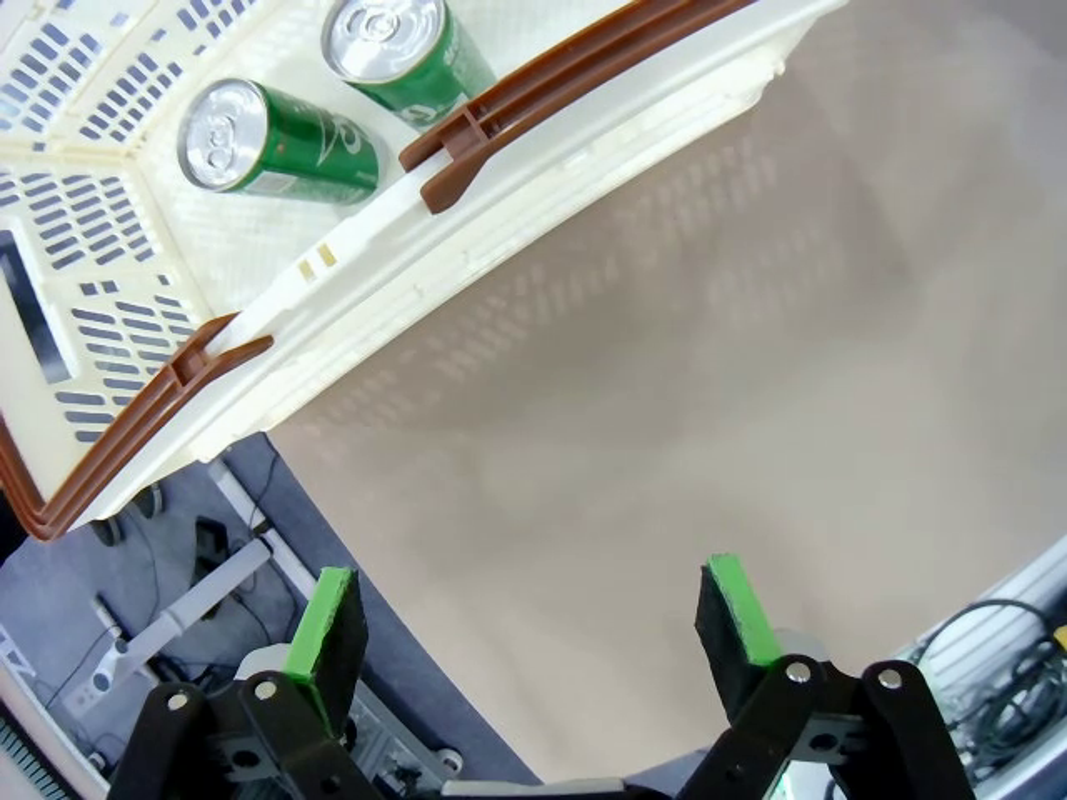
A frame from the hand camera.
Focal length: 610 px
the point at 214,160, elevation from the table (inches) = 5
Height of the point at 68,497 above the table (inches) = 8
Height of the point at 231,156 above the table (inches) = 5
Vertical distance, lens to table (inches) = 14
